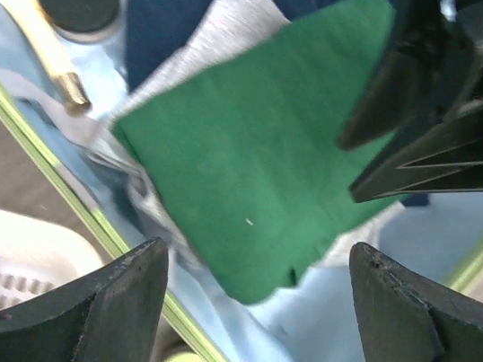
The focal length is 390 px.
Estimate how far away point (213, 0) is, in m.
0.303
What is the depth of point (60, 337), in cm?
6.9
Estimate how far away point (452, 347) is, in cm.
6.8
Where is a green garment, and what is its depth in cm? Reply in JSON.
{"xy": [231, 138], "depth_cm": 26.5}
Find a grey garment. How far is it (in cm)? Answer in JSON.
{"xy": [243, 19], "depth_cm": 30.7}
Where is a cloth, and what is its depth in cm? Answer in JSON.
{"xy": [170, 4], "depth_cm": 29.5}
